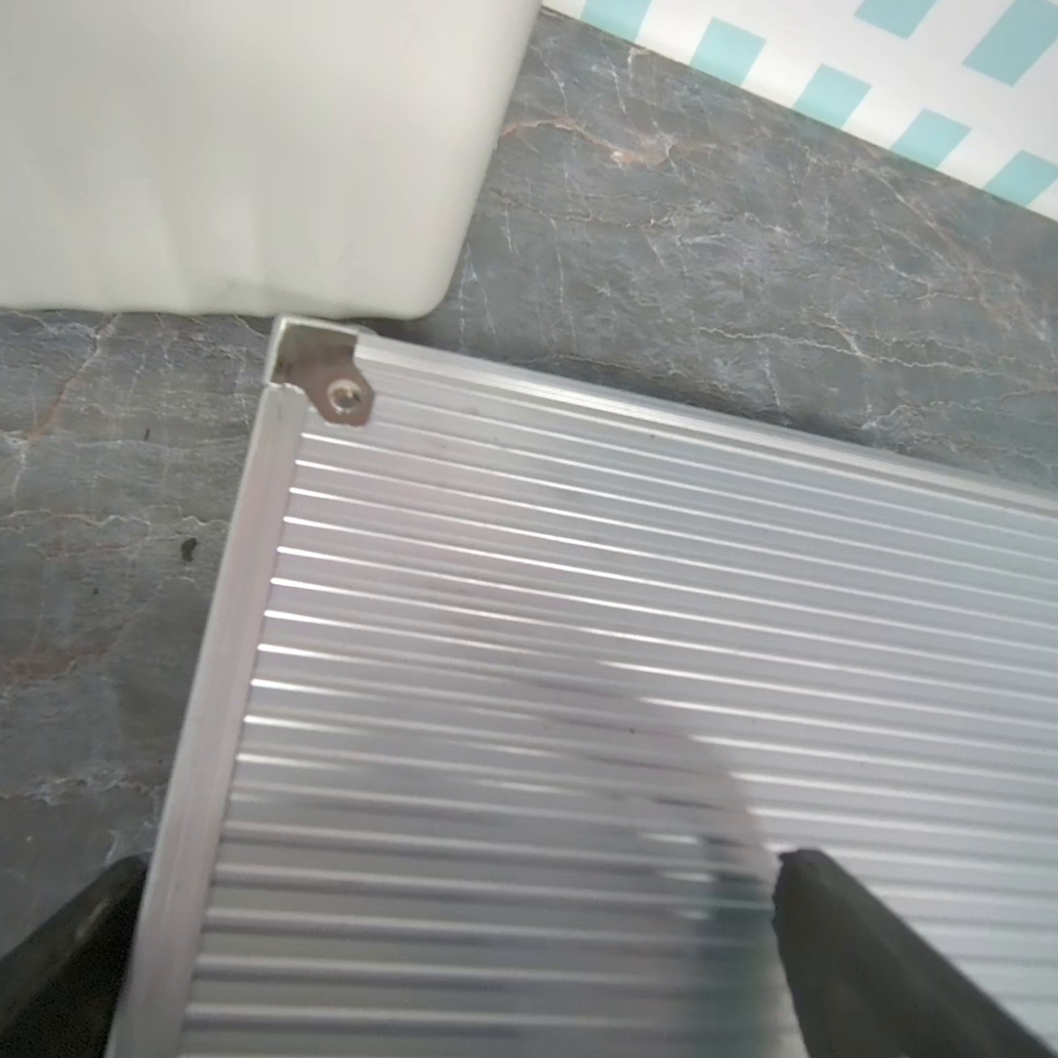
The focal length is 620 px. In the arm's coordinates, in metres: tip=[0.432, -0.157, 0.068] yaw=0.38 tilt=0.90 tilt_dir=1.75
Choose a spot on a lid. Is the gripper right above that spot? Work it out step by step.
Lid: pixel (678, 675)
Where the gripper would land: (462, 891)
Offset right in the image: about 0.044 m
Offset up in the image: about 0.034 m
Image right, in the arm's axes = (cos(yaw), sin(yaw)) = (cos(0.38), sin(0.38)) = (0.929, 0.371)
Image up, in the arm's axes = (-sin(yaw), cos(yaw)) = (-0.371, 0.929)
Move = offset right * image right + offset up * image up = 0.044 * (0.929, 0.371) + 0.034 * (-0.371, 0.929) = (0.028, 0.048) m
Goal = tip + move = (0.432, -0.157) + (0.028, 0.048) = (0.460, -0.109) m
Distance to move = sqrt(0.028^2 + 0.048^2) = 0.056 m
Lined up (within 0.02 m)? 0.056 >= 0.02, so no
